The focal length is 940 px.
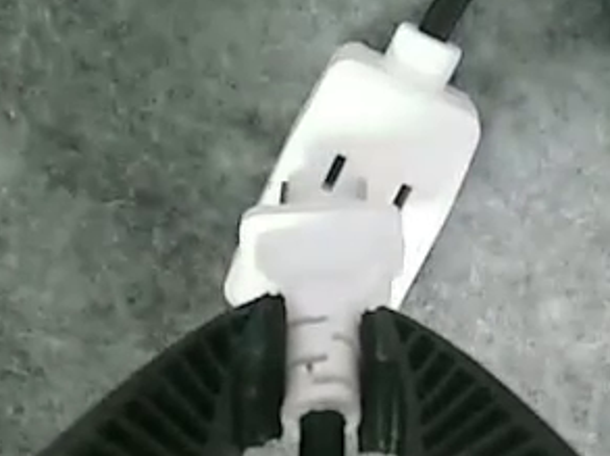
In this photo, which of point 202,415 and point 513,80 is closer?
point 202,415

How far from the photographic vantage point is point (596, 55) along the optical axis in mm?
159

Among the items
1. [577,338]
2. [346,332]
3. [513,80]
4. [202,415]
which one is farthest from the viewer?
[577,338]

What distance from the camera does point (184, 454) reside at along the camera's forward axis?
0.101 m

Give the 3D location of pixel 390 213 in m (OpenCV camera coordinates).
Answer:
(0.013, -0.002, 0.141)

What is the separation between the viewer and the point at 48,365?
201 mm

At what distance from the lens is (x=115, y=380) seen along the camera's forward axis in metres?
0.201

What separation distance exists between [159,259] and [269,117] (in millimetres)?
37

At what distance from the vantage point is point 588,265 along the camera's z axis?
0.177 metres

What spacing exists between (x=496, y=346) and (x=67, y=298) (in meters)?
0.086

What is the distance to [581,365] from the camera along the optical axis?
7.35 inches

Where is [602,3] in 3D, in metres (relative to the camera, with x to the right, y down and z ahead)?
(0.051, -0.038, 0.155)

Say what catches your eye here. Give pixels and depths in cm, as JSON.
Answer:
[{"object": "socket", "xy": [369, 150], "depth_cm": 15.2}, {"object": "plug", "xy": [317, 255], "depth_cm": 13.9}]

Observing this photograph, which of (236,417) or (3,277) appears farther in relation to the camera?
(3,277)

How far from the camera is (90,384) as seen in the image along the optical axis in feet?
0.662

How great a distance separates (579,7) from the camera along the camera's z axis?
0.156 metres

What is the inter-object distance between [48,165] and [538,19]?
0.307ft

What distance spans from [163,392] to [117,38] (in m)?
0.080
